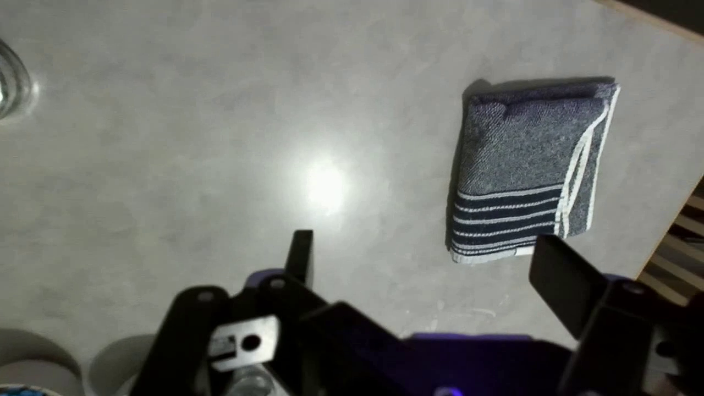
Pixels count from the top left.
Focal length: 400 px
* **depth to the towel:** 520mm.
* **est. distance the surface at (534, 164) to the surface at (273, 191):** 353mm.
